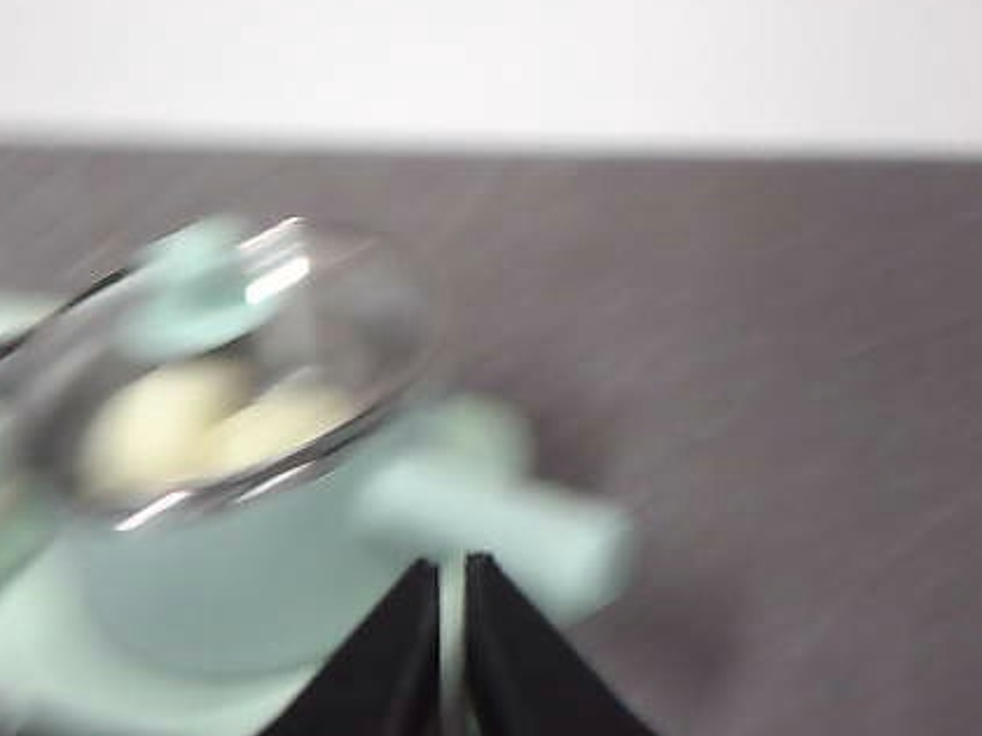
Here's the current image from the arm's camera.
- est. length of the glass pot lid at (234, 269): 15.1 cm
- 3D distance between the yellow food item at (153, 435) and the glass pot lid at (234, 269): 7.4 cm
